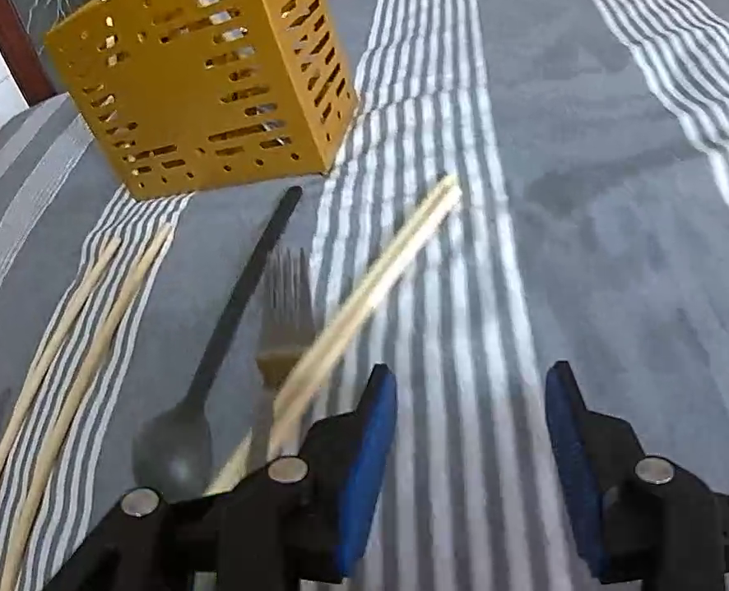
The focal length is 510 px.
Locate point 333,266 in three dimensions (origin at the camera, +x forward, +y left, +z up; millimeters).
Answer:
(212, 13, 12)

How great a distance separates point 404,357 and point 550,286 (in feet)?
0.189

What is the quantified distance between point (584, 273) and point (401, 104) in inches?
6.30

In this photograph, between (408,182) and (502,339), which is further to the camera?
(408,182)

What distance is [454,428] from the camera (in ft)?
0.495

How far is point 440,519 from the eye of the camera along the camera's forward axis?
0.135 meters

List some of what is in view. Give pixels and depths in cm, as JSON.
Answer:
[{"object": "dark grey plastic spoon", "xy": [220, 345], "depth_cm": 20.4}]

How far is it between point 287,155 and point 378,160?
0.048 metres

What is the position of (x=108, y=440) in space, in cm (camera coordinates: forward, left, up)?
(19.1, 11.2, -6.3)

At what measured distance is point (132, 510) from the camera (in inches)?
2.93

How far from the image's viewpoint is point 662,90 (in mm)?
217

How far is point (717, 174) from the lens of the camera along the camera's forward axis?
168mm

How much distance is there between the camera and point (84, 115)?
263mm

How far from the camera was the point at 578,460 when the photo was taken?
84 millimetres

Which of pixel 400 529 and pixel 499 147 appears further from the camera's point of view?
pixel 499 147

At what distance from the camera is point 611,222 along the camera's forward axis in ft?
0.578

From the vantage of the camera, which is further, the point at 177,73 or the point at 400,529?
the point at 177,73

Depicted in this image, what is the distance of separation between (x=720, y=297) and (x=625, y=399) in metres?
0.052
